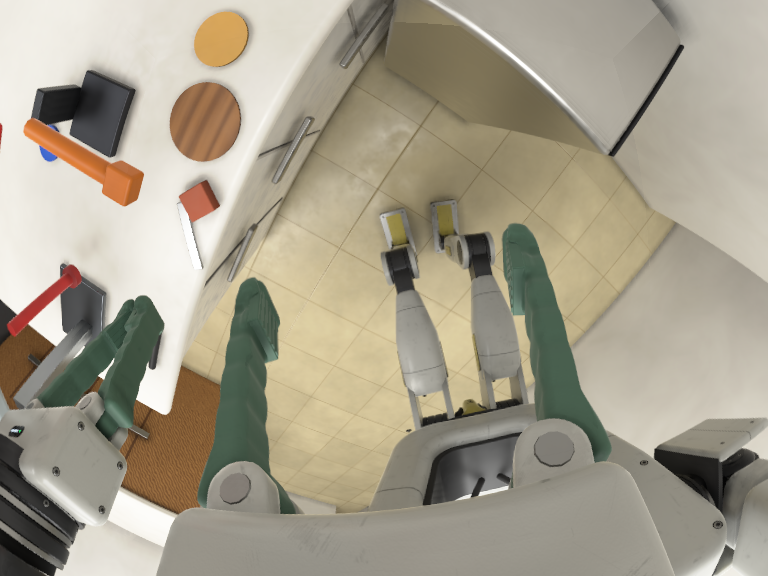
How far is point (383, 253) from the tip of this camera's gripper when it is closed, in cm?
70.9

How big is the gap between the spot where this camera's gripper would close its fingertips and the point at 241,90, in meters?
0.31

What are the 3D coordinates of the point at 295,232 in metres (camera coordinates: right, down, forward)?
(-0.370, -0.232, 1.370)

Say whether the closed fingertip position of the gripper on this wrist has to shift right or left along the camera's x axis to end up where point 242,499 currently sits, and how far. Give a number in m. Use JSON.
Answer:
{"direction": "left", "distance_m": 0.034}

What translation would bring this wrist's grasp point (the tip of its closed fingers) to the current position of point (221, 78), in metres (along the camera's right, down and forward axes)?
(-0.190, -0.238, 0.134)

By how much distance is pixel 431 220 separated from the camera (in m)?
1.36

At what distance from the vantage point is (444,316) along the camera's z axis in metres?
1.60

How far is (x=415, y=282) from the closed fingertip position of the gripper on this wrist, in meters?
1.33

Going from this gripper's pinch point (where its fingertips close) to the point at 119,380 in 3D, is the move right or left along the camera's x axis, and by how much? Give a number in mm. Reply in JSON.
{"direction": "left", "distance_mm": 147}

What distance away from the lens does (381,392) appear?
1857 millimetres

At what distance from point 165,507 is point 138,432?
0.39m

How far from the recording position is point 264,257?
1.42 m

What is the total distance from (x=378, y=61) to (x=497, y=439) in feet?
4.01

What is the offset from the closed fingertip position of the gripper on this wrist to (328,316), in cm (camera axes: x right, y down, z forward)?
(-26.3, 14.1, 140.9)

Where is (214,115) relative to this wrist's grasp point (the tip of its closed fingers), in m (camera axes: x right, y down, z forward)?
(-0.200, -0.197, 0.153)

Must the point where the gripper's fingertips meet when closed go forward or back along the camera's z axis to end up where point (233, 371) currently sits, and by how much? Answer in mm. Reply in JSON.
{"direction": "back", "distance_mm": 62}

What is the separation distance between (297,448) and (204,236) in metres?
2.15

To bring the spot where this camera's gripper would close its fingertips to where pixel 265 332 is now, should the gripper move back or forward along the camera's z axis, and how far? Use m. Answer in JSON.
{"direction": "back", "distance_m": 0.030}

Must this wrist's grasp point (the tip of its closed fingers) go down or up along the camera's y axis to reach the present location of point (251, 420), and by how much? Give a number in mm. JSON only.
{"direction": "down", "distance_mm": 50}

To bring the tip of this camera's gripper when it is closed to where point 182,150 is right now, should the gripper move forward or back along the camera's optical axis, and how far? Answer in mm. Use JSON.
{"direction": "forward", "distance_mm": 170}
